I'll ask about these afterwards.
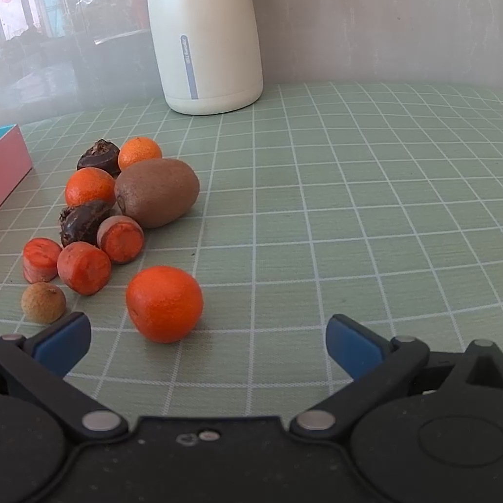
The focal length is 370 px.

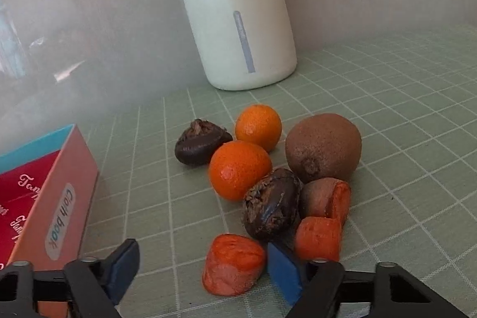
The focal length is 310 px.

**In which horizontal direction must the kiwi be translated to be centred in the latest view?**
Left

